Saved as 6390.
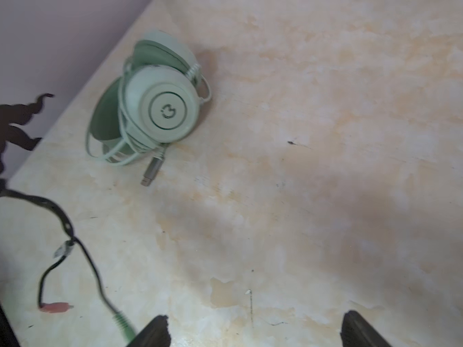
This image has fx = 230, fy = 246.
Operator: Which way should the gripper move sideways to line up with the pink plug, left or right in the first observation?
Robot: left
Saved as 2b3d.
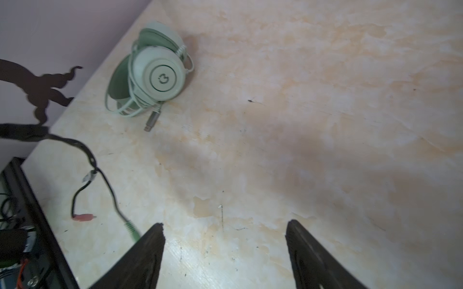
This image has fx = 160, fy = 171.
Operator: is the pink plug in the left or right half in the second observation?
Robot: left
